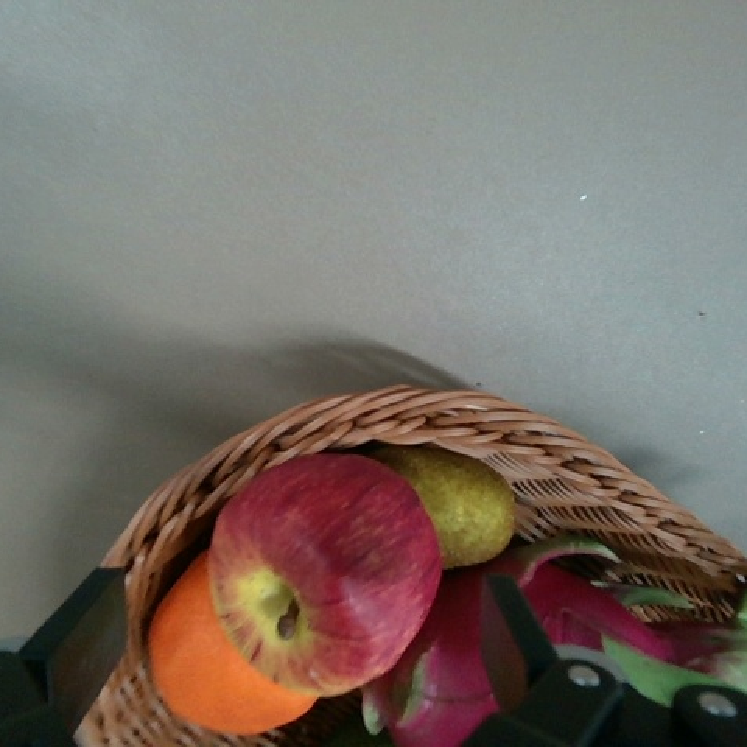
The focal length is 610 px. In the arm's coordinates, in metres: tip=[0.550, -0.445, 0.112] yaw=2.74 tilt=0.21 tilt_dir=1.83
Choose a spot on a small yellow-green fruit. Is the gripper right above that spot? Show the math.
Small yellow-green fruit: at (467, 498)
Going straight down, the gripper lands at: (304, 605)
Offset right in the picture ≈ 0.064 m
Offset up in the picture ≈ 0.003 m
Picture right, in the arm's axes = (cos(yaw), sin(yaw)) = (cos(2.74), sin(2.74)) = (-0.920, 0.391)
Picture up, in the arm's axes = (-sin(yaw), cos(yaw)) = (-0.391, -0.920)
Move = offset right * picture right + offset up * picture up = 0.064 * (-0.920, 0.391) + 0.003 * (-0.391, -0.920) = (-0.060, 0.022) m
Goal = tip + move = (0.550, -0.445) + (-0.060, 0.022) = (0.490, -0.423) m
Distance to move = sqrt((-0.060)^2 + 0.022^2) = 0.064 m
Lined up (within 0.02 m)? 0.064 >= 0.02, so no
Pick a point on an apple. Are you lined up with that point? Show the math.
Apple: at (326, 559)
Going straight down, the gripper lands at: (304, 605)
Offset right in the picture ≈ 0.006 m
Offset up in the picture ≈ 0.014 m
Picture right, in the arm's axes = (cos(yaw), sin(yaw)) = (cos(2.74), sin(2.74)) = (-0.920, 0.391)
Picture up, in the arm's axes = (-sin(yaw), cos(yaw)) = (-0.391, -0.920)
Move = offset right * picture right + offset up * picture up = 0.006 * (-0.920, 0.391) + 0.014 * (-0.391, -0.920) = (-0.011, -0.011) m
Goal = tip + move = (0.550, -0.445) + (-0.011, -0.011) = (0.539, -0.456) m
Distance to move = sqrt((-0.011)^2 + (-0.011)^2) = 0.016 m
Lined up (within 0.02 m)? 0.016 < 0.02, so yes
